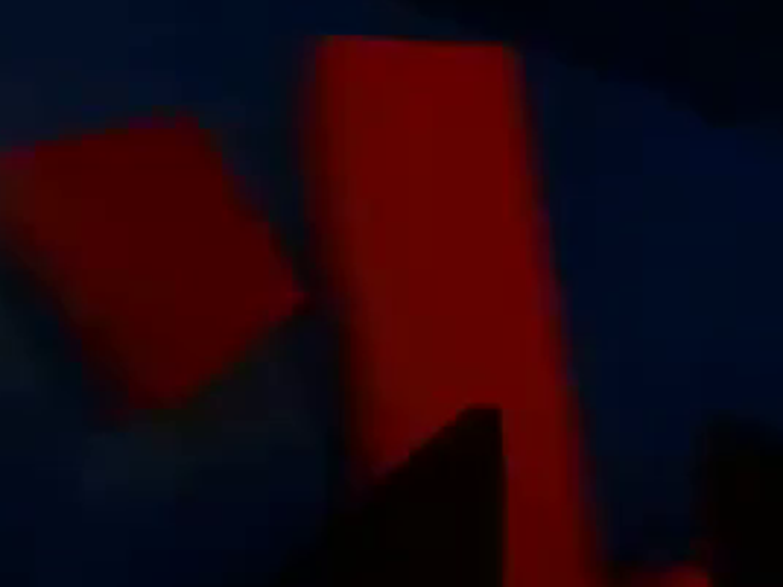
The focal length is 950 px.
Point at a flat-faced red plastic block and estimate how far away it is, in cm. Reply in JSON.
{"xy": [422, 153], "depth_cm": 12.9}
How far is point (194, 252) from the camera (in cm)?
10.8
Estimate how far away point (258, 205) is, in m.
0.131
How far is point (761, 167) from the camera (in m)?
0.177
